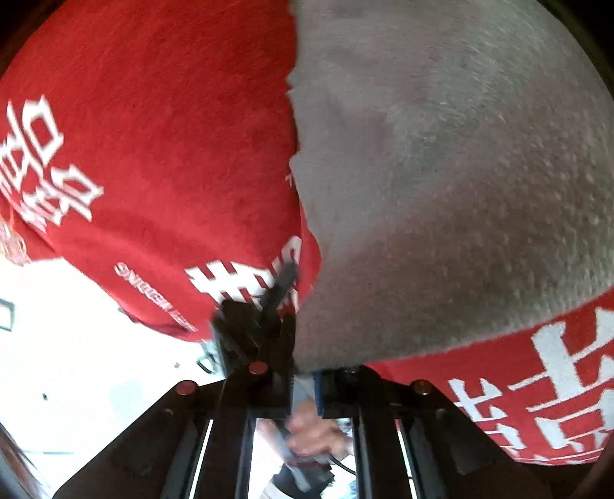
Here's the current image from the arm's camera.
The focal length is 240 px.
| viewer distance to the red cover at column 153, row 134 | 19 cm |
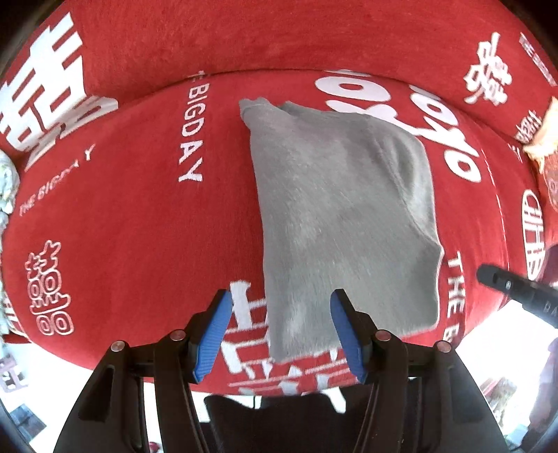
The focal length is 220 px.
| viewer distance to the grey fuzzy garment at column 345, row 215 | 21 cm |
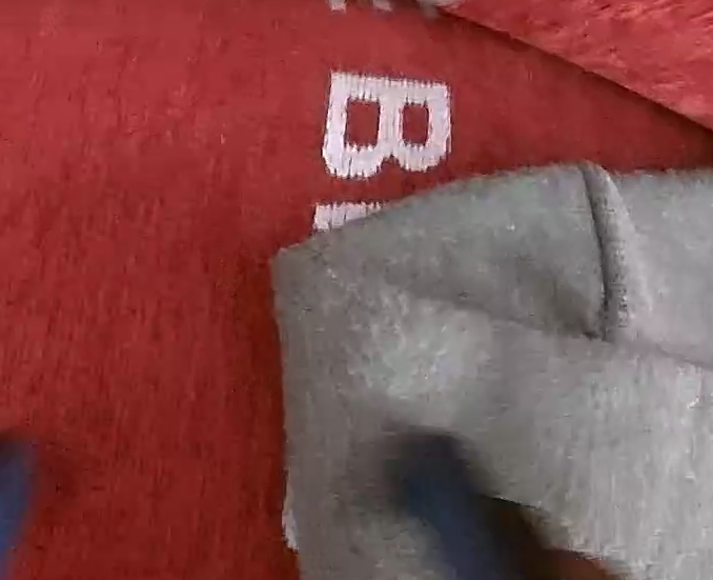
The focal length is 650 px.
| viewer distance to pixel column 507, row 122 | 17 cm |
